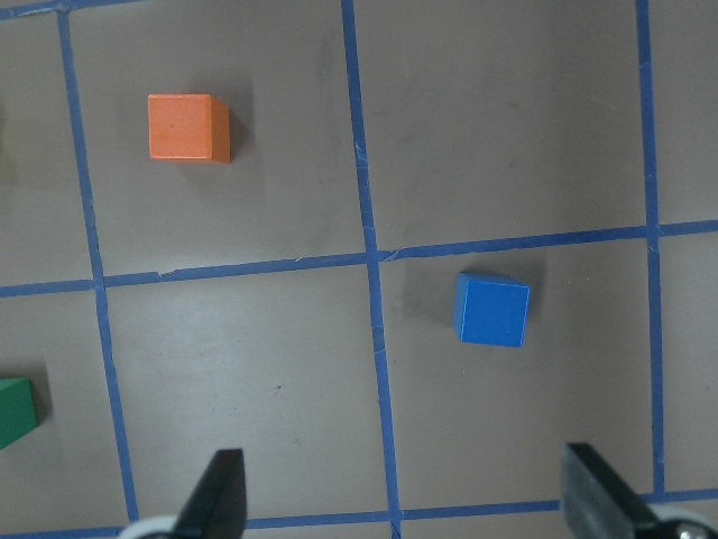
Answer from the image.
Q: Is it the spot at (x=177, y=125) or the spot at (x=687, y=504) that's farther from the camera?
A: Depth comparison of the spot at (x=177, y=125) and the spot at (x=687, y=504): the farther is the spot at (x=687, y=504).
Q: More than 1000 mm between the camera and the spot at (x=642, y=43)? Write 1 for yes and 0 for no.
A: 0
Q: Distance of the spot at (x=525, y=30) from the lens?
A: From the look of it, the spot at (x=525, y=30) is 423 mm from the camera.
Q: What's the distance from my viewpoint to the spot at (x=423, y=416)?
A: From the lens, the spot at (x=423, y=416) is about 465 mm away.
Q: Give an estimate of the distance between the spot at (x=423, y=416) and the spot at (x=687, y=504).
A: The spot at (x=423, y=416) and the spot at (x=687, y=504) sit about 248 mm from each other.
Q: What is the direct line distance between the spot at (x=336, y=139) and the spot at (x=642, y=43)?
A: Taking depth into account, the spot at (x=336, y=139) and the spot at (x=642, y=43) are 260 mm apart.
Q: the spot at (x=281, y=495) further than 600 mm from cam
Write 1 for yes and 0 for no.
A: 0
